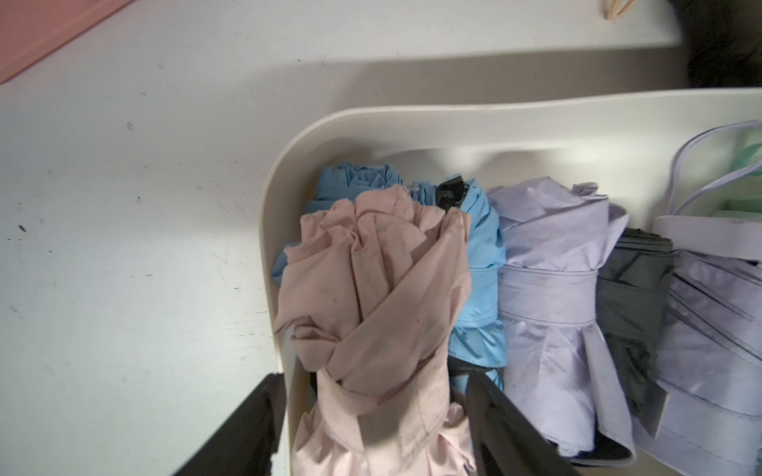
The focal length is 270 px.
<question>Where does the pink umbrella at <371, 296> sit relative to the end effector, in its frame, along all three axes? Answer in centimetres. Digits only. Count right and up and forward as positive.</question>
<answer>-0.2, +2.3, +1.7</answer>
